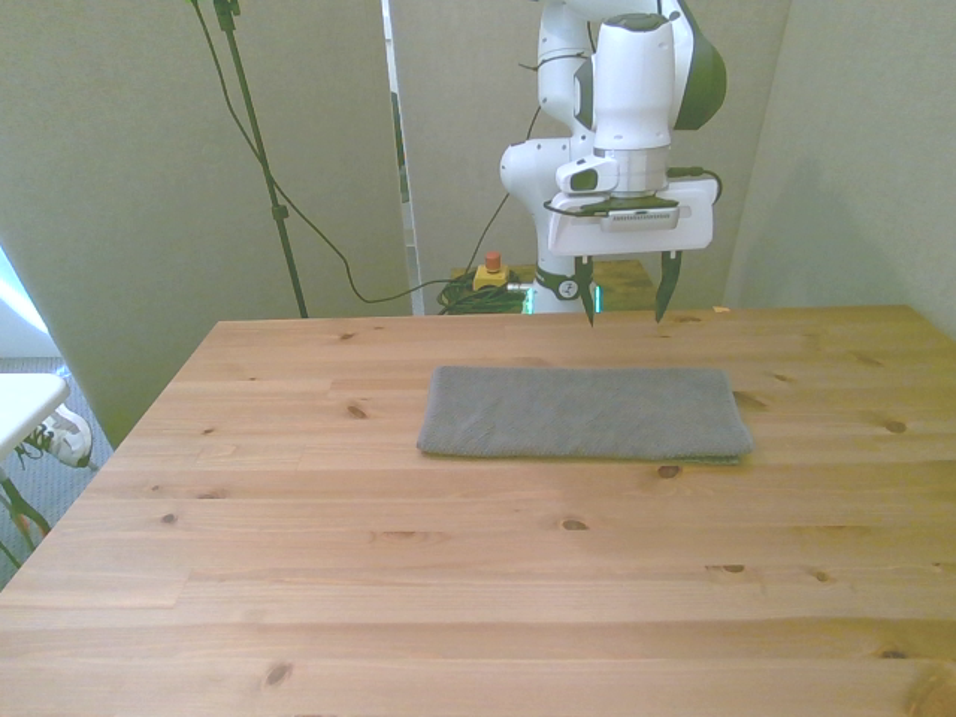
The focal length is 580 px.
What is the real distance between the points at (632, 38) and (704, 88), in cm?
14.0
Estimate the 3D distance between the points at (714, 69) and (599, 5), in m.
0.22
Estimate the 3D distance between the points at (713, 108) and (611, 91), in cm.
16.4
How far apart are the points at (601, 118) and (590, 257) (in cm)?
16.1
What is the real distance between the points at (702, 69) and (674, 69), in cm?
8.6
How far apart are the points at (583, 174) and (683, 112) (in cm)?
15.9
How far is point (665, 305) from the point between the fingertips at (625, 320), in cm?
5.5
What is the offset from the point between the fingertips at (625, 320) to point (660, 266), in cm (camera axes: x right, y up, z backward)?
3.4, 6.4, 4.4
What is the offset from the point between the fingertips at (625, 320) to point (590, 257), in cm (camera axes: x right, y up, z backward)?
-5.5, 7.5, 4.7
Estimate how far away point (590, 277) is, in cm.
73.5
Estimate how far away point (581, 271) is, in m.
0.73
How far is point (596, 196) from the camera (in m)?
0.67
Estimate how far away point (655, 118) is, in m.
0.62
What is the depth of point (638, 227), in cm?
69.7
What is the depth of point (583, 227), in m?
0.70
